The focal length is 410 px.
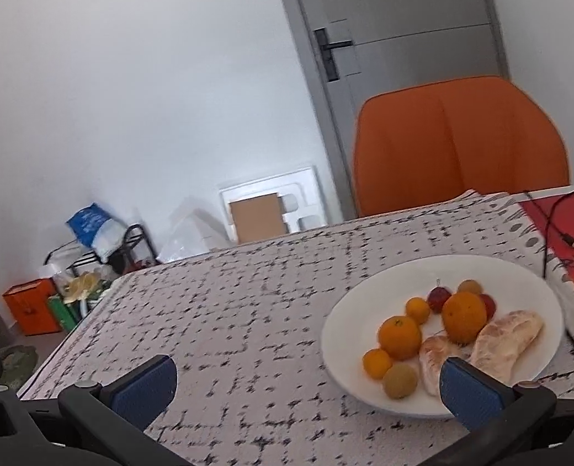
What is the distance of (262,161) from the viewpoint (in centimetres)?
187.0

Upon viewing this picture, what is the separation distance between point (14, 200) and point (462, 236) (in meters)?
2.534

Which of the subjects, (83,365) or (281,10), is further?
(281,10)

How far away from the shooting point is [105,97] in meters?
1.834

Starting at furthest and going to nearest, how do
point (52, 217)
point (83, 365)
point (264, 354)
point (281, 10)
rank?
point (52, 217)
point (281, 10)
point (83, 365)
point (264, 354)

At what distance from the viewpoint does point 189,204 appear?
2005 mm

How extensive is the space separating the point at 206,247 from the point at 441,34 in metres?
1.366

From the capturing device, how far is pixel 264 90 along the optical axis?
1.733 metres

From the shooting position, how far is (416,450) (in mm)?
245

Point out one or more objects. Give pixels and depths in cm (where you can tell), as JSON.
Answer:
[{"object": "brownish round fruit", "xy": [399, 382], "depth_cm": 28.3}, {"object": "black cable", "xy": [554, 222]}, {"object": "white plate", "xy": [532, 283], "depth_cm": 31.1}]

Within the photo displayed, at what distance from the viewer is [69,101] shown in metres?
1.859

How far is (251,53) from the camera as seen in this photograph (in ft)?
5.487

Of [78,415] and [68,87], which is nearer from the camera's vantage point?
[78,415]

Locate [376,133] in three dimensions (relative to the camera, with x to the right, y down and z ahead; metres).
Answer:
(0.177, -0.201, 0.800)

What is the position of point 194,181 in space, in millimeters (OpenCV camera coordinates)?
(-447, -253, 1952)

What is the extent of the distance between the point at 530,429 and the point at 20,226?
2.751m

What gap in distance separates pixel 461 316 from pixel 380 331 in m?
0.069

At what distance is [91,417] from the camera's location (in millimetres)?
71
